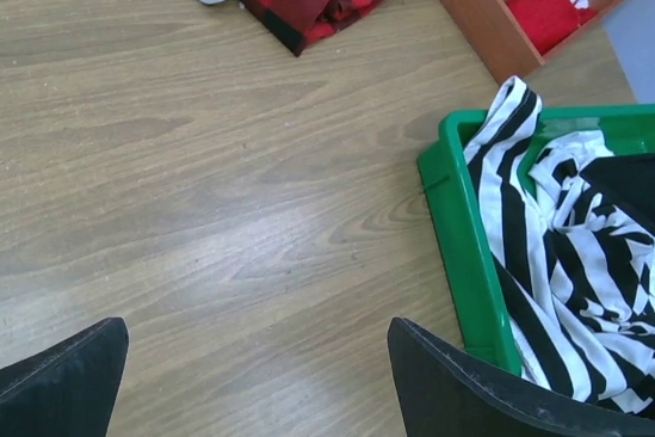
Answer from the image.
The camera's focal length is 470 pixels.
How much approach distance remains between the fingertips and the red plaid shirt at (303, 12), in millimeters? 329 mm
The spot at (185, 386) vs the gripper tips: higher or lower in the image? lower
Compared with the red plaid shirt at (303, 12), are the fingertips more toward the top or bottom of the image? bottom
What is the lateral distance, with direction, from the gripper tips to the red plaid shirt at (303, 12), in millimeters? 29 mm right
